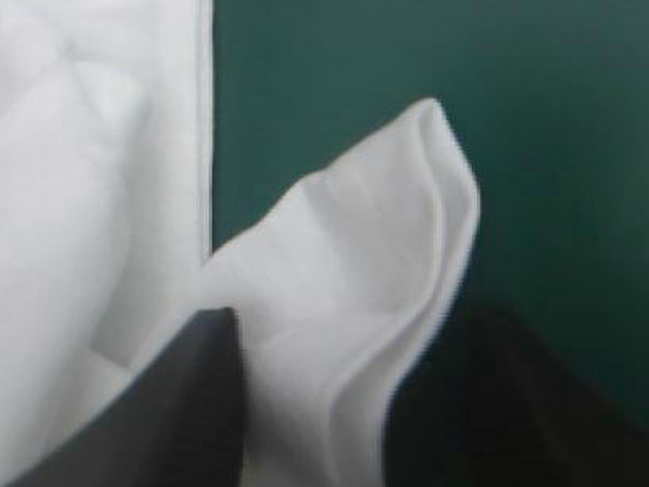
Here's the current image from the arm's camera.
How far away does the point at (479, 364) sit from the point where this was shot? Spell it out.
Eleven centimetres

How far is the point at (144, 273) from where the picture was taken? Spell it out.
Fourteen centimetres

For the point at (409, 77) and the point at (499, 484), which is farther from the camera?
The point at (409, 77)

